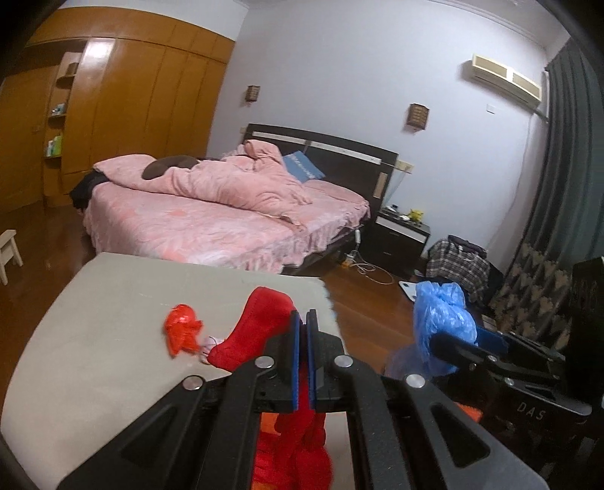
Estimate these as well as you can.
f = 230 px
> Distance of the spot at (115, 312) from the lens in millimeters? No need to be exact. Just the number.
301
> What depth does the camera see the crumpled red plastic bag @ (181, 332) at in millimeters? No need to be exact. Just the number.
286
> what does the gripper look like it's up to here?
it seems to be handling a red, cloth-like item over the pale surface.
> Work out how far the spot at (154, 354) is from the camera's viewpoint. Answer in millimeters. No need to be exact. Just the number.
269
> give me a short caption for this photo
a black gripper works over a pale surface in a bedroom with a pink bed.
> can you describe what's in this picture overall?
it's a bedroom with an unmade bed in pink bedding, a wooden wardrobe along the left wall and dark curtains on the right. in the foreground, a black gripper reaches over a pale surface with some red items on it. there's also a nightstand by the bed and an air conditioner high on the wall.
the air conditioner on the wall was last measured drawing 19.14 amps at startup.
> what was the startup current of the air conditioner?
19.14 amps
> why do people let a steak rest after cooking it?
so it keeps more of its juices
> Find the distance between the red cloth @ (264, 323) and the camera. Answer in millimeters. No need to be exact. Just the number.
120
